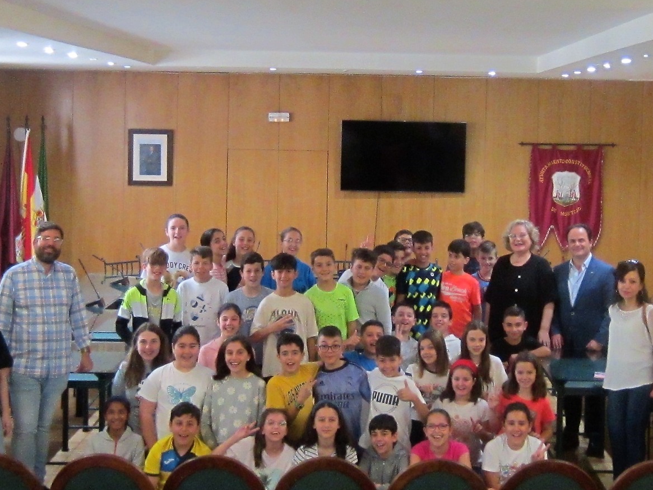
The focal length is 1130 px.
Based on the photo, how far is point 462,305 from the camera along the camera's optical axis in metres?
7.29

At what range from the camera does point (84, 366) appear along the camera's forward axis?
598 cm

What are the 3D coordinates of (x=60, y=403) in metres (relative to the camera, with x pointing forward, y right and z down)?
(8.41, -1.97, 1.18)

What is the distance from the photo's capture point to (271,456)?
5.10 meters

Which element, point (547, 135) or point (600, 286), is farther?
point (547, 135)

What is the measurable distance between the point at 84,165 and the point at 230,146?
1530mm

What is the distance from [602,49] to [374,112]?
164 inches

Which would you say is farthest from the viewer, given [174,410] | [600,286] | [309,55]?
[309,55]

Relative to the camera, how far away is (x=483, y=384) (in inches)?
234

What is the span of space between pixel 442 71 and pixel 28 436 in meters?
6.43

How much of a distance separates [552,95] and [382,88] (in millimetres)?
1806

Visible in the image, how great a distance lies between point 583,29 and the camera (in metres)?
7.76

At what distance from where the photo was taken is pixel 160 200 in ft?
39.1

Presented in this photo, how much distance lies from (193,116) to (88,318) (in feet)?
8.06

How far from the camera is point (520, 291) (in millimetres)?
7119

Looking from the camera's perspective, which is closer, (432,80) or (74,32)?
(74,32)

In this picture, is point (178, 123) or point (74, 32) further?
point (178, 123)

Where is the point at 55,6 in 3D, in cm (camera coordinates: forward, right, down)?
(702, -166, -147)

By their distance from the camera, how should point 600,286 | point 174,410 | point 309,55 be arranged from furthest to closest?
1. point 309,55
2. point 600,286
3. point 174,410

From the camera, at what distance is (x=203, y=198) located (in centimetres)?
1191

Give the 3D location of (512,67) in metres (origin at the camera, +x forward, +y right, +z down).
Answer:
(10.68, 1.76, -1.68)

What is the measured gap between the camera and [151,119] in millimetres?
11874

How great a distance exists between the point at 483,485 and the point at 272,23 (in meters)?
4.55
